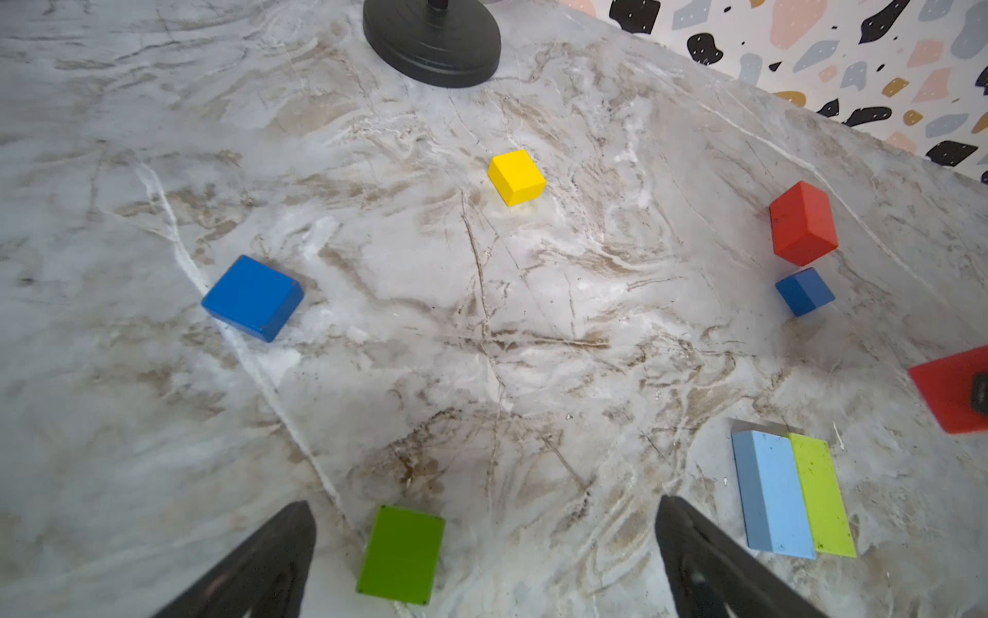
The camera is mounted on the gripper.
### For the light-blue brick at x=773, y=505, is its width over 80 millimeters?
No

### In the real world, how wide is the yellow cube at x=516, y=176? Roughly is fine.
Around 32 millimeters

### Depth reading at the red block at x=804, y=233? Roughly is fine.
Around 284 millimeters

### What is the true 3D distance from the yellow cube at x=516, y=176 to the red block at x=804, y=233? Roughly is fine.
Around 244 millimeters

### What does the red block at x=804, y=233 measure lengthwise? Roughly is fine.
Around 66 millimeters

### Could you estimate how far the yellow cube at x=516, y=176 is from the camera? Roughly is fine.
Around 241 millimeters

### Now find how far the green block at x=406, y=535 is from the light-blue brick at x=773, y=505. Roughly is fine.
Around 200 millimeters

